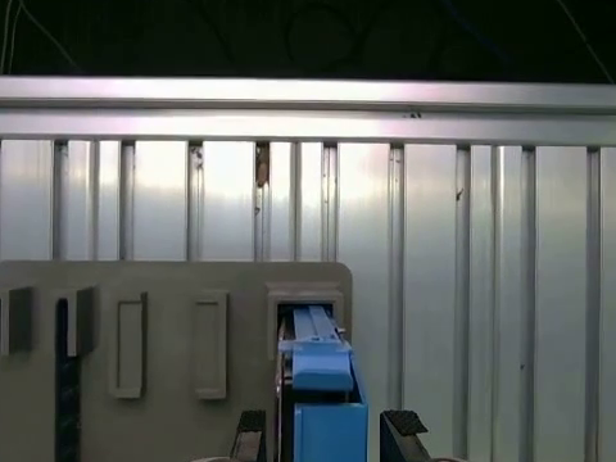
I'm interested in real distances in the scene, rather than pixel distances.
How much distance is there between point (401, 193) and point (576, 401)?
6.46 inches

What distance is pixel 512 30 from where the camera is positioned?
45.27 inches

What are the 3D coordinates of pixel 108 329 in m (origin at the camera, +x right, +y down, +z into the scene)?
(-0.113, 0.056, 0.285)

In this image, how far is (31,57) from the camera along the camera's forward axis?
111.4 centimetres

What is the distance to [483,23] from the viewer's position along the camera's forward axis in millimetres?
1146

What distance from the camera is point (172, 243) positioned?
299 mm

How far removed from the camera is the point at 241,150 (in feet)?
0.990

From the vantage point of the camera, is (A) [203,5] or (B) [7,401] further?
(A) [203,5]

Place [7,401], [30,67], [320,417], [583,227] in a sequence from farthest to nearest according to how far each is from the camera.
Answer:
[30,67] → [583,227] → [7,401] → [320,417]

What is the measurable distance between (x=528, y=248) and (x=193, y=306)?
201 mm

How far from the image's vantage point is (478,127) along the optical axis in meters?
0.307

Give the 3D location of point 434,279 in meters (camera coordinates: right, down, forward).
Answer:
(0.075, 0.029, 0.306)

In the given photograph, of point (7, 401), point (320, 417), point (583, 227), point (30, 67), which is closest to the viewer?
point (320, 417)

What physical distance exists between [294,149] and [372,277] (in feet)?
0.293

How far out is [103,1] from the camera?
3.675ft

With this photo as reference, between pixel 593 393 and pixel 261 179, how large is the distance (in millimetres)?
239

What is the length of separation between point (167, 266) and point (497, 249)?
19.5 centimetres

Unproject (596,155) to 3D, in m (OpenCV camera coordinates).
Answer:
(0.175, -0.046, 0.313)

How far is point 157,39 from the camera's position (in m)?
1.120

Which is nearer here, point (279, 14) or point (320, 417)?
point (320, 417)

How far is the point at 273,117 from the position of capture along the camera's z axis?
0.303 metres

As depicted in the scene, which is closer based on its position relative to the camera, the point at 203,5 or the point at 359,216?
the point at 359,216

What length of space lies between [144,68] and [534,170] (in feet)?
3.297
